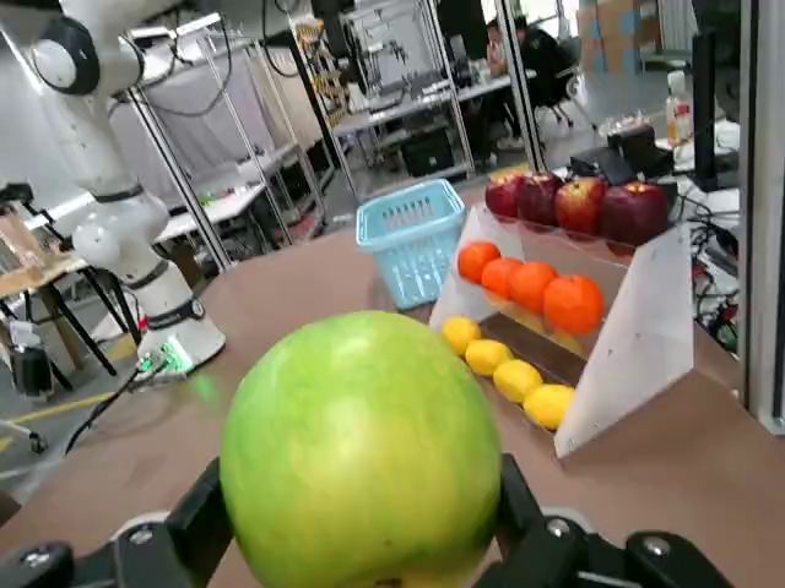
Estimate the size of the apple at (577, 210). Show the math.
True span ≈ 7.0 cm
Edges: (574, 233), (583, 178)
Span in pixels = √((583 − 574)² + (233 − 178)²) = 56 px
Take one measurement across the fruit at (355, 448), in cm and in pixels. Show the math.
True span ≈ 7.2 cm
Edges: (220, 451), (499, 446)
Span in pixels = √((499 − 220)² + (451 − 446)²) = 279 px
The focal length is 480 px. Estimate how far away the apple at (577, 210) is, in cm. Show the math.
Depth = focal length × true span / span in pixels = 480 × 7.0 / 56 = 60.0 cm
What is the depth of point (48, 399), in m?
2.855
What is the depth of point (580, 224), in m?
0.604
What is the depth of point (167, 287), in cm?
102.5
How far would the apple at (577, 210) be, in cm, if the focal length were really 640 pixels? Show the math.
Depth = focal length × true span / span in pixels = 640 × 7.0 / 56 = 80.0 cm
